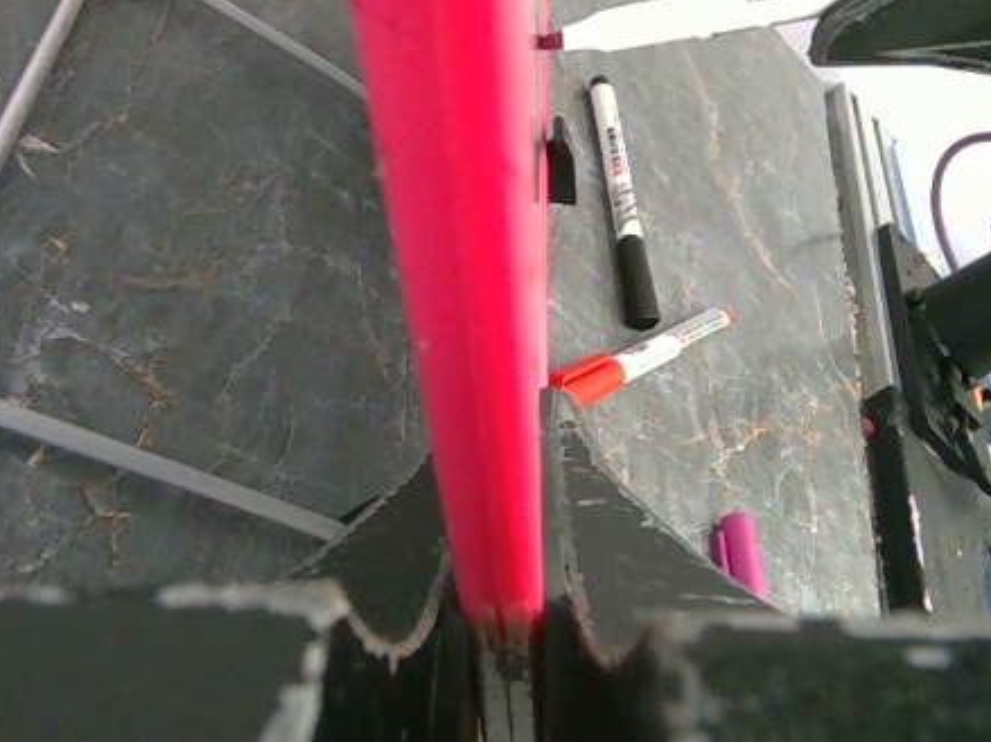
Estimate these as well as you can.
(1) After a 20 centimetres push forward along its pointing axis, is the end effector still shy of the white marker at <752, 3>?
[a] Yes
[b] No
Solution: b
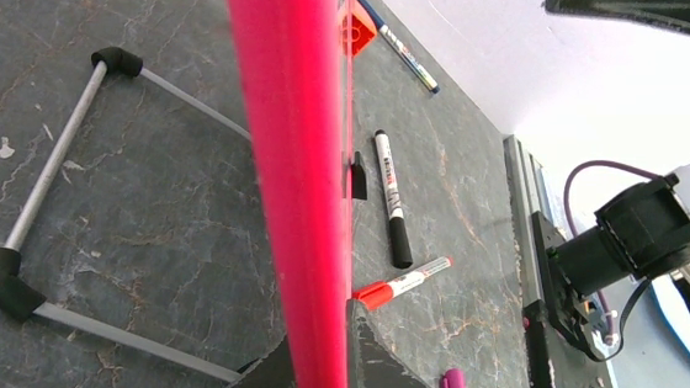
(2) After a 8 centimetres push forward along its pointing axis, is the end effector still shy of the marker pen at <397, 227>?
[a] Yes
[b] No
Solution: a
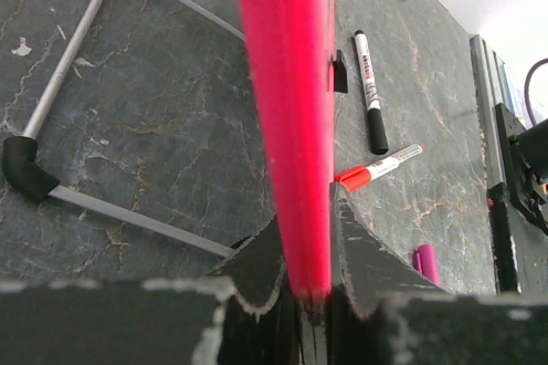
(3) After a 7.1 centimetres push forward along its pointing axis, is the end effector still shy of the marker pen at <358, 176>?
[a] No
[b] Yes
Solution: b
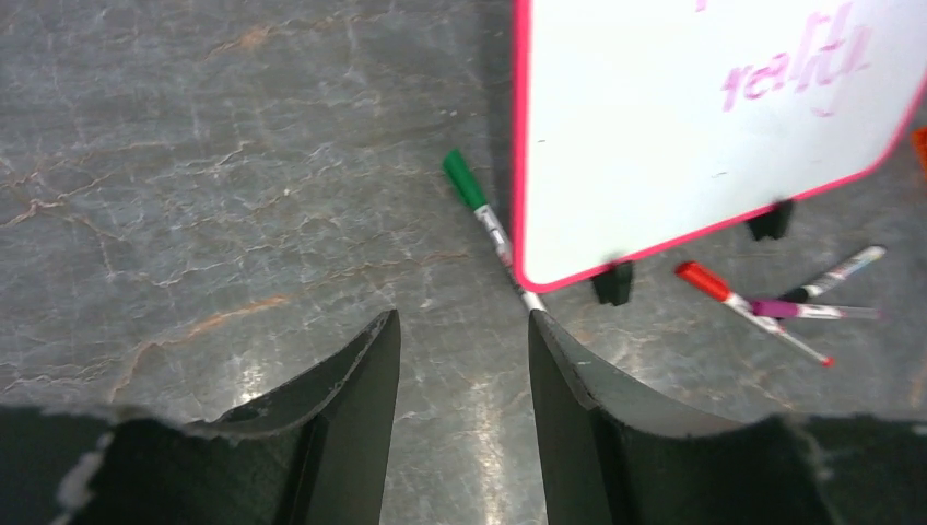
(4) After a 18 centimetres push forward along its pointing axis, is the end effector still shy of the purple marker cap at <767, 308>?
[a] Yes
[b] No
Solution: b
